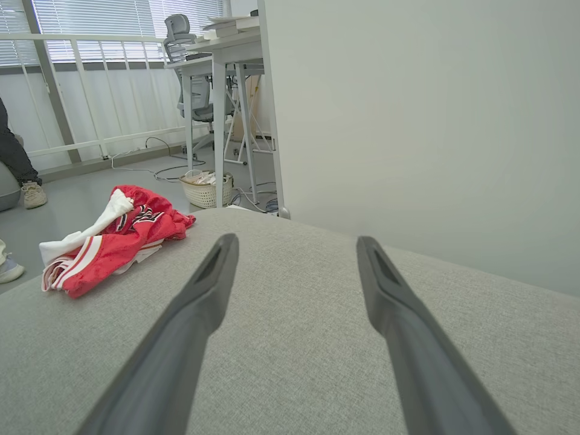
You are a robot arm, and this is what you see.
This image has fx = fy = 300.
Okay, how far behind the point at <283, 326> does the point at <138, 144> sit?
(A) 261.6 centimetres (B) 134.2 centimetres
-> A
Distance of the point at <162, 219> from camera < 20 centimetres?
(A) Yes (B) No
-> B
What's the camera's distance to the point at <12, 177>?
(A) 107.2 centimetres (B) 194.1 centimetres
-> B
